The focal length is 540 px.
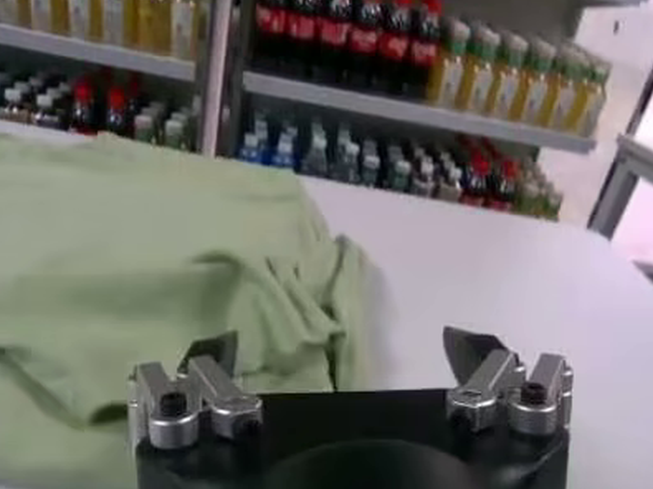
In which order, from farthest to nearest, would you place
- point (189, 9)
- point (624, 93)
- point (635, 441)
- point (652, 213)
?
point (652, 213)
point (624, 93)
point (189, 9)
point (635, 441)

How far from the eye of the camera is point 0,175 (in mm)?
397

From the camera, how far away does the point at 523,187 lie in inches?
53.59

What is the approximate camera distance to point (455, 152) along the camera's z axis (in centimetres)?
151.0

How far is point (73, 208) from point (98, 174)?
0.07m

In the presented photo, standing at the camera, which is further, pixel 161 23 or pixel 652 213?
pixel 652 213

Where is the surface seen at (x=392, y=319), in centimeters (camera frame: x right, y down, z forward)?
(4.1, 4.6, 32.9)

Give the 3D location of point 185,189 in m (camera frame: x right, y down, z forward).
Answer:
(-0.107, -0.042, 0.423)

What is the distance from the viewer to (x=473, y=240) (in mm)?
456

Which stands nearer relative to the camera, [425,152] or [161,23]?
[161,23]

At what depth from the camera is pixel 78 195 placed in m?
0.39

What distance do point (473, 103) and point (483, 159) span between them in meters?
0.17

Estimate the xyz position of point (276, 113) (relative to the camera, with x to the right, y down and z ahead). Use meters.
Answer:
(-0.133, -0.358, 1.495)

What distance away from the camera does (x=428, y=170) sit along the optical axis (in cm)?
134.5

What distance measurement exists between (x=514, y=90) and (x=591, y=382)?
110.4 cm

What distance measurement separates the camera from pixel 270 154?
1.36 metres

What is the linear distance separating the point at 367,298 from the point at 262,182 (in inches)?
6.63

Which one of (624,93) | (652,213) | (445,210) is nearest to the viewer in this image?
(445,210)

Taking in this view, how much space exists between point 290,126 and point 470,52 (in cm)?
49.8

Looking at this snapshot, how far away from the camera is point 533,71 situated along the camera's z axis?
1.26 m

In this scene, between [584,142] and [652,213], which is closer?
[584,142]

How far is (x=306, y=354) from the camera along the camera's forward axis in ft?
0.87

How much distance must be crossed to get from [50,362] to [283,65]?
1.13 m
